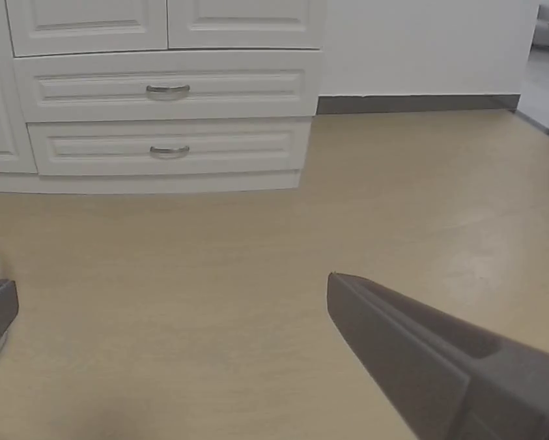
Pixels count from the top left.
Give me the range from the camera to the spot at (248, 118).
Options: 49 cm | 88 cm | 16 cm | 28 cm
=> 88 cm
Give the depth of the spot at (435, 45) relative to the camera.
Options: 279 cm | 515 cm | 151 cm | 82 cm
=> 151 cm
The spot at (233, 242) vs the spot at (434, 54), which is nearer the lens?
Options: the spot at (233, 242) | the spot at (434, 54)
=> the spot at (233, 242)
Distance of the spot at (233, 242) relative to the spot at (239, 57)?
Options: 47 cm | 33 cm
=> 47 cm
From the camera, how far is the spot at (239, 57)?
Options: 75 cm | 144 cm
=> 75 cm
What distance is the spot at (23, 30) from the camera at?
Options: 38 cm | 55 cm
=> 55 cm
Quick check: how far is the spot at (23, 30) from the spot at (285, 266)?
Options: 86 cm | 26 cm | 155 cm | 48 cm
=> 86 cm
